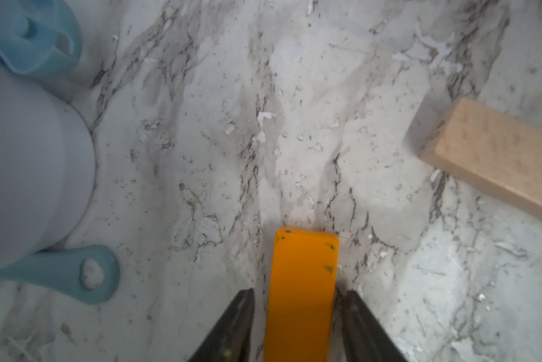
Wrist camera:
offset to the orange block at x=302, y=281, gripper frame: Right 3 mm; up 21 mm; back 8 mm.
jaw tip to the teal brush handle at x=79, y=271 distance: 128 mm.
